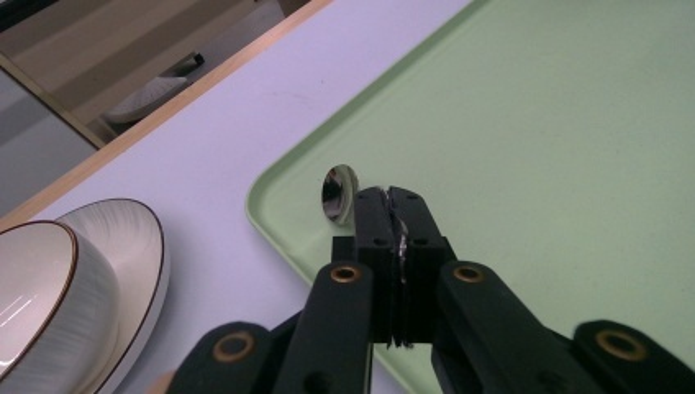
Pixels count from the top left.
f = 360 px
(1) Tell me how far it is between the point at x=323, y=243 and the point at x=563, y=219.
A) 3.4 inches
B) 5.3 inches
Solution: B
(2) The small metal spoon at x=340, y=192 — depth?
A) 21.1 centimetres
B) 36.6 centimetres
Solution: A
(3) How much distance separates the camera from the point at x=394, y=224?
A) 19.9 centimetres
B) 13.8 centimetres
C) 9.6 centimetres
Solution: C
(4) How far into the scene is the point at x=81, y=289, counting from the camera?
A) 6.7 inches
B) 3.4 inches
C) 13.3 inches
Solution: A
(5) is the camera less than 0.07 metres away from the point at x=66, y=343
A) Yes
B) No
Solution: B
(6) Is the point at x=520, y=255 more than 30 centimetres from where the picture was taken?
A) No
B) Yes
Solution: A
